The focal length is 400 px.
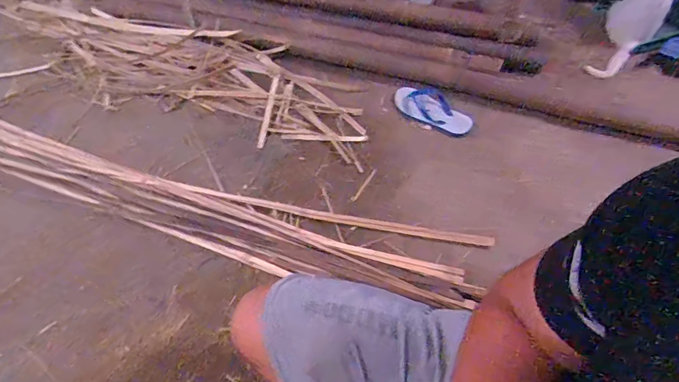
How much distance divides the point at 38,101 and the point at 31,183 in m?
0.344

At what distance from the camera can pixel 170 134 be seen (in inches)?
48.90

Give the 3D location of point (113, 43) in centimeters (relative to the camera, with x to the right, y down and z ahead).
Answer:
(-77.9, -51.0, 136.7)

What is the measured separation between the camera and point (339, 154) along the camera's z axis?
115.5 centimetres

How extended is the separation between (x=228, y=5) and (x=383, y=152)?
0.763m

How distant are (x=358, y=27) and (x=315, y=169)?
0.552 metres

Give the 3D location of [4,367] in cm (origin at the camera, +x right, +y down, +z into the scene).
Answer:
(-74.9, 39.5, 88.5)

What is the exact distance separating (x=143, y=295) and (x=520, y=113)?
112.5 centimetres

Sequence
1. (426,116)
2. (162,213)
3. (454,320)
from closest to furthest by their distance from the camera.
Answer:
(454,320) → (162,213) → (426,116)

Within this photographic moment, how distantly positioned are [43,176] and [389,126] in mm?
1005

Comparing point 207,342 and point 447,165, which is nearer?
point 207,342

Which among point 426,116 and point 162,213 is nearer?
point 162,213

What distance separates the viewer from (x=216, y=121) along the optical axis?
3.993 feet

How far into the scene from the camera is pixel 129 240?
1031 millimetres

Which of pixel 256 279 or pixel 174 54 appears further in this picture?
pixel 174 54

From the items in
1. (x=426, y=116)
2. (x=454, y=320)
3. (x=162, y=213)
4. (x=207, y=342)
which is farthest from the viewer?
(x=426, y=116)

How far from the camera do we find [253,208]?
104.7 cm

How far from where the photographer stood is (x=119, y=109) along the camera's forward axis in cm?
128.6

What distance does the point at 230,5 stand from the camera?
136.8 cm

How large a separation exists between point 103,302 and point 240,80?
765mm

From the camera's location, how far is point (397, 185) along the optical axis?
3.683 ft

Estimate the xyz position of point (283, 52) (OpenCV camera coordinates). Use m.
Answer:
(-0.185, -0.455, 1.302)

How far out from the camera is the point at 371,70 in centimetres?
134.4
